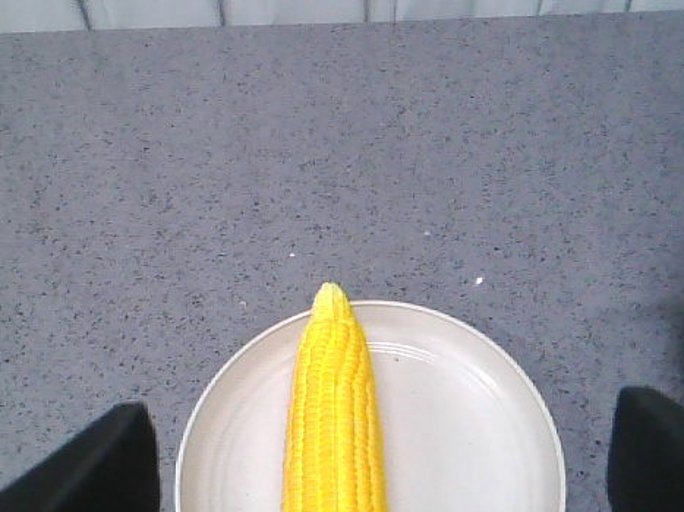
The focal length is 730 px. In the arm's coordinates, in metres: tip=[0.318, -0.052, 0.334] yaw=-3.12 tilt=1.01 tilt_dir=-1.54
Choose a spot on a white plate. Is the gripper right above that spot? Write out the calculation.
White plate: pixel (472, 484)
Spot straight below the gripper: below the picture
Gap right in the picture ≈ 0.050 m
Gap up in the picture ≈ 0.084 m
Picture right, in the arm's axes = (cos(yaw), sin(yaw)) = (cos(-3.12), sin(-3.12)) = (-1.000, -0.022)
Picture up, in the arm's axes = (-sin(yaw), cos(yaw)) = (0.022, -1.000)
Move = gap right * picture right + gap up * picture up = 0.050 * (-1.000, -0.022) + 0.084 * (0.022, -1.000) = (-0.048, -0.085) m
Target = tip + move = (0.318, -0.052) + (-0.048, -0.085) = (0.270, -0.137) m
Length of the move = sqrt((-0.048)^2 + (-0.085)^2) = 0.098 m
Lined up (within 0.02 m)? 0.098 >= 0.02, so no
